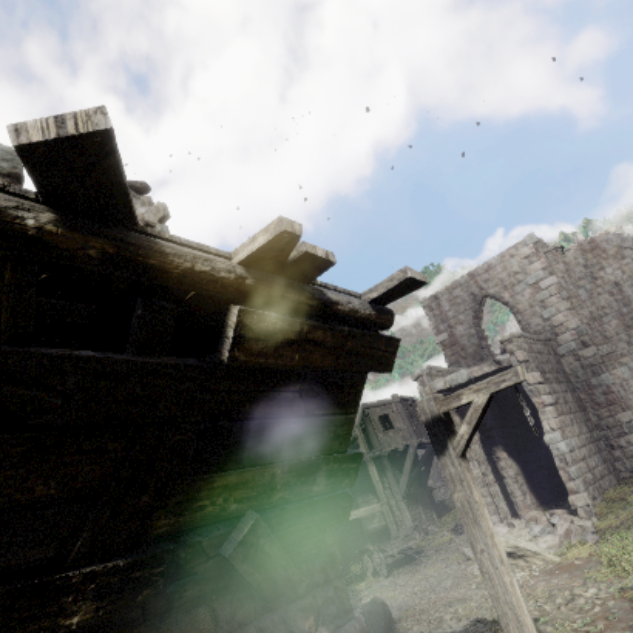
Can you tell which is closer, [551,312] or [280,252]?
[280,252]

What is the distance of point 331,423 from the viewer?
547cm

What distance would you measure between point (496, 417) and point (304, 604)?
18.7 metres

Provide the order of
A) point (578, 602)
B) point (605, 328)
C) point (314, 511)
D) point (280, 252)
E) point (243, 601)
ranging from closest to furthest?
1. point (280, 252)
2. point (243, 601)
3. point (314, 511)
4. point (578, 602)
5. point (605, 328)

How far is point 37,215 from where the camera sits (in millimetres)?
2646

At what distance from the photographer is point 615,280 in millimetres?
21257

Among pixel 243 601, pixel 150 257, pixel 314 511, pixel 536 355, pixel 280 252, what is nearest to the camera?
pixel 150 257

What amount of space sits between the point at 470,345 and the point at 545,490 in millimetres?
7187

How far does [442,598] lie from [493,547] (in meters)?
9.16

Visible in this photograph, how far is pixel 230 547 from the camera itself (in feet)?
13.8

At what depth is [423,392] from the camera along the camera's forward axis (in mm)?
19078

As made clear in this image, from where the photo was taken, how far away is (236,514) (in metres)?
4.45

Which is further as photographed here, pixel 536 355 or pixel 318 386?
pixel 536 355

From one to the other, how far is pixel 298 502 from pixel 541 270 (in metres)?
20.3

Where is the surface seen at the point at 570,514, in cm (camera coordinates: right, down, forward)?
(846, 672, 1669)

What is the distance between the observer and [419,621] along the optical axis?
12658 millimetres

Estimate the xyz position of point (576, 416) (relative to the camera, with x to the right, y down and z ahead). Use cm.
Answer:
(990, 392, 1948)

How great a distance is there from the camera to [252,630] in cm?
467

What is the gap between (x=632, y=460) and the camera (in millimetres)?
19682

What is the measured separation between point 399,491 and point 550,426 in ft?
43.3

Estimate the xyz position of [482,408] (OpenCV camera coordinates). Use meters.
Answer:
(2.15, 1.23, 6.56)

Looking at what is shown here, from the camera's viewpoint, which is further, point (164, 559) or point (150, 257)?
point (164, 559)

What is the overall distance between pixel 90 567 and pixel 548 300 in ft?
73.4
